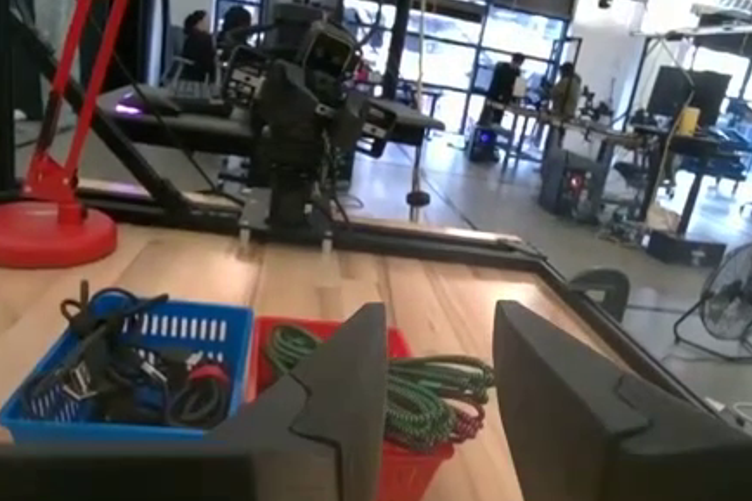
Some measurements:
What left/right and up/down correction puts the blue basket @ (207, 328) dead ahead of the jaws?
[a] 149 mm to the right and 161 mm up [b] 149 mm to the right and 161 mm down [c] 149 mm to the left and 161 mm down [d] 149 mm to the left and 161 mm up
c

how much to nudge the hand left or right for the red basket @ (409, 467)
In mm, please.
1 mm to the left

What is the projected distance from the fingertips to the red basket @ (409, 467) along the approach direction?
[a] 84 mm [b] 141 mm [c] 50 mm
b

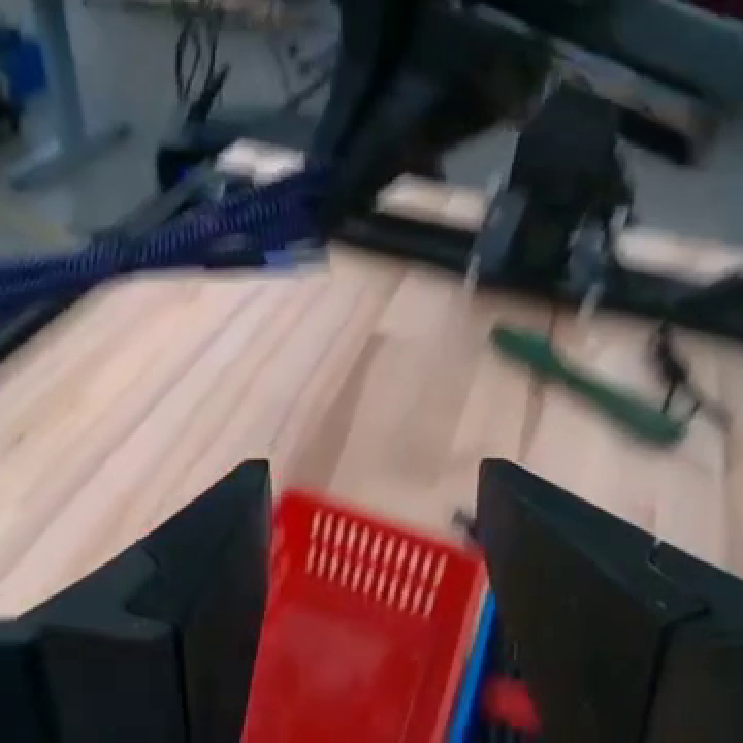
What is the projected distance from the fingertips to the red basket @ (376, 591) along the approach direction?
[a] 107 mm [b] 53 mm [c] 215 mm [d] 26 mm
c

